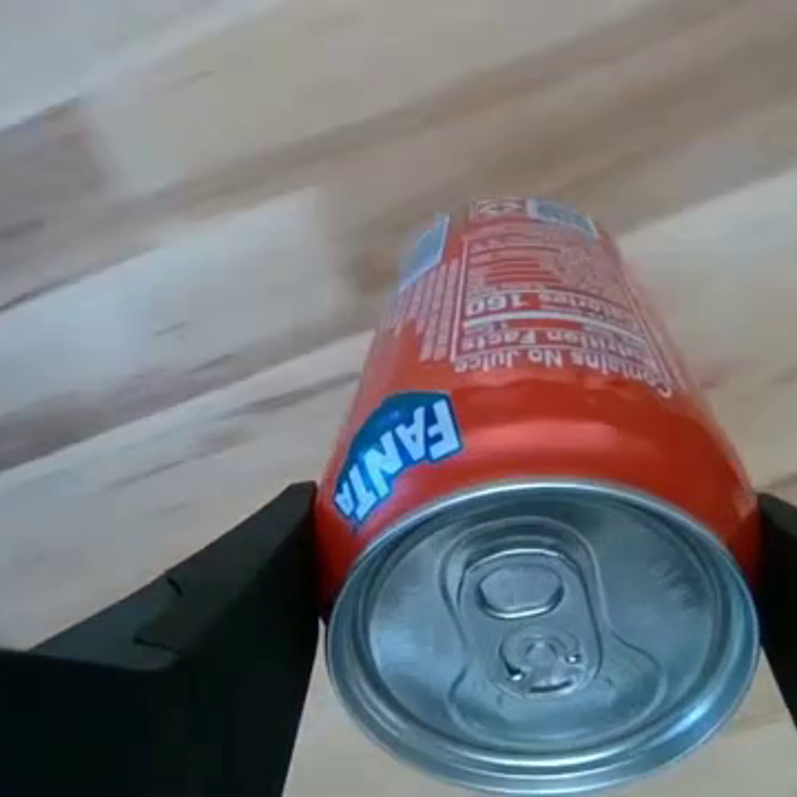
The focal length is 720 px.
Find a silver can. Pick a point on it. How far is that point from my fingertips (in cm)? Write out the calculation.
Where the fingertips would meet: pixel (549, 522), depth ≈ 10.9 cm
Silver can: pixel (545, 627), depth ≈ 8.8 cm
Ahead = object depth - fingertip depth = 8.8 - 10.9 = -2.1 cm
Right of the fingertips ≈ -0.2 cm
Down from the fingertips ≈ 0.9 cm
Total distance = √(ahead² + right² + down²) = √((-2.1)² + (-0.2)² + 0.9²) = 2.3 cm
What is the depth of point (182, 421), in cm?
22.4
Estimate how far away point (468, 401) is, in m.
0.085
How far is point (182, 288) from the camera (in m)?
0.211
